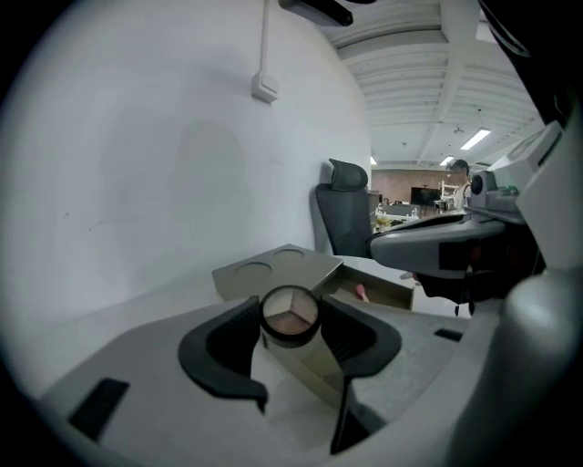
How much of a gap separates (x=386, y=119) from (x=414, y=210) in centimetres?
240.9

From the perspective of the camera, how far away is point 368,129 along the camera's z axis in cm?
160.0

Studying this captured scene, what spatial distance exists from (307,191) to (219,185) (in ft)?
1.30

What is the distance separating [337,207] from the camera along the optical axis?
67.5 cm

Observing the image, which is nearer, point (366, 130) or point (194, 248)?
point (194, 248)

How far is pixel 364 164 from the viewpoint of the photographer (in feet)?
4.75

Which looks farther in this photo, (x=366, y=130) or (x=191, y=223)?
(x=366, y=130)

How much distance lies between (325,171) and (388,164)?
6.17m

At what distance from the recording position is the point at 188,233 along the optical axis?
0.27 m

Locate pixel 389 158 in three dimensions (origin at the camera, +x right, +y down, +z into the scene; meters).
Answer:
(4.106, -3.037, 4.589)

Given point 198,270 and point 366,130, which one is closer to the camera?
point 198,270

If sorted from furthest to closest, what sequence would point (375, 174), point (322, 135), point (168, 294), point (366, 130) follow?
point (375, 174) > point (366, 130) > point (322, 135) > point (168, 294)

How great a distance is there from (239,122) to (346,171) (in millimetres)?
573

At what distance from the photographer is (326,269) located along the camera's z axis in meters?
0.28

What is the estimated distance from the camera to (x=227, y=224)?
34.8 centimetres

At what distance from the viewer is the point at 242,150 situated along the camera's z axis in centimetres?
34.3

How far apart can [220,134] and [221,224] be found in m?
0.24

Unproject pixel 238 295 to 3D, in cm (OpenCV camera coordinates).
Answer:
(-8.7, 10.8, 20.6)

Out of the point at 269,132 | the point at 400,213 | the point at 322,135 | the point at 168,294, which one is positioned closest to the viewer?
the point at 168,294

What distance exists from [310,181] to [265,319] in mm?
612

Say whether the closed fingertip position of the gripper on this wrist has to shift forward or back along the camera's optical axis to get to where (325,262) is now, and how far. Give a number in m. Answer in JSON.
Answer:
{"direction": "forward", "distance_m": 0.196}

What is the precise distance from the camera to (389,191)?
504.7 centimetres

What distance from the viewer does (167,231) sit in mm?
236

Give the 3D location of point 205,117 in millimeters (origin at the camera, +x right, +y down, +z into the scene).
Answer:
(-208, -278, 243)

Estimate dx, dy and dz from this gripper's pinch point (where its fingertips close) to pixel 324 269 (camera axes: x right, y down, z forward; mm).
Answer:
(63, 28, 168)

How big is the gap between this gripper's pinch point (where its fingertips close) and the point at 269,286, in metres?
0.14

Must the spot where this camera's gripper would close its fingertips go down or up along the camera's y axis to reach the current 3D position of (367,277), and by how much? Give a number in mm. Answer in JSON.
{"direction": "down", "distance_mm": 48}
